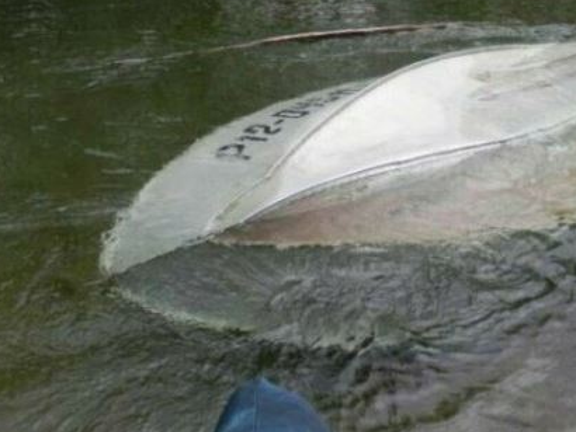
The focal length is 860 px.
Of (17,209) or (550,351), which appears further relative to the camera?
(17,209)

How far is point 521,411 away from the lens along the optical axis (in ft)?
11.9

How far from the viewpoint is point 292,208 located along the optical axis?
4615mm

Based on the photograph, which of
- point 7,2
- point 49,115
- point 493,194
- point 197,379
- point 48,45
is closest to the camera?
point 197,379

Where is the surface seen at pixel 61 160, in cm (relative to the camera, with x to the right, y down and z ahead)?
(-157, -39, 600)

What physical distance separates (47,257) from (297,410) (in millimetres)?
2350

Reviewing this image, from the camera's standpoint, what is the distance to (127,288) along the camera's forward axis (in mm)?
4293

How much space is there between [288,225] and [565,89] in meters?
2.99

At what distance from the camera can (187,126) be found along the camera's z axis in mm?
6631

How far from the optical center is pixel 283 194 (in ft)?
15.2

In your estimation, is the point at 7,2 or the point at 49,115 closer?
the point at 49,115

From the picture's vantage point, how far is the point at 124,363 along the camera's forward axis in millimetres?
3840

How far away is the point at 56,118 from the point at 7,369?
133 inches

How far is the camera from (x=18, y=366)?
383 centimetres

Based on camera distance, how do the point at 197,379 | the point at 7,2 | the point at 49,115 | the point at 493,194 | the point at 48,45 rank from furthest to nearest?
the point at 7,2 > the point at 48,45 > the point at 49,115 > the point at 493,194 > the point at 197,379

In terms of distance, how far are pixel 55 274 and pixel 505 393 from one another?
2357 millimetres

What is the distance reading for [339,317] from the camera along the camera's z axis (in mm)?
4139

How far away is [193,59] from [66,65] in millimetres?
1207

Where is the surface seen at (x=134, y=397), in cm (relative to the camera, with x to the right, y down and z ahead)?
(-65, 76, 365)

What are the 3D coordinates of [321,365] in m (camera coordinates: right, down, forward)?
(0.15, 0.66, 3.82)

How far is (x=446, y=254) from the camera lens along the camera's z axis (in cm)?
462

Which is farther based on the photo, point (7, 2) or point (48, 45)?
point (7, 2)

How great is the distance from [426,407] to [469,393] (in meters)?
0.22
